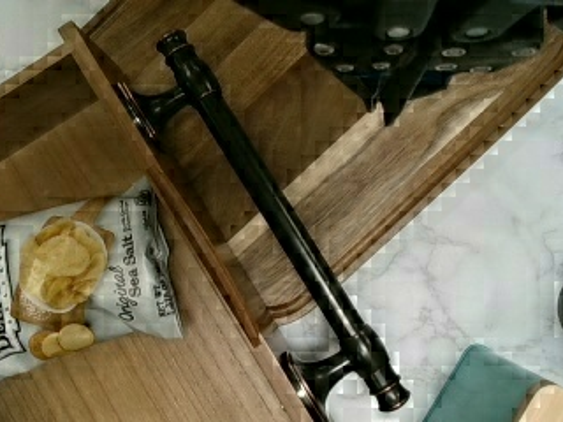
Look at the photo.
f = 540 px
- Is there a chips bag in this image?
= yes
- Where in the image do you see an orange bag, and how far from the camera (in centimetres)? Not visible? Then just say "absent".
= absent
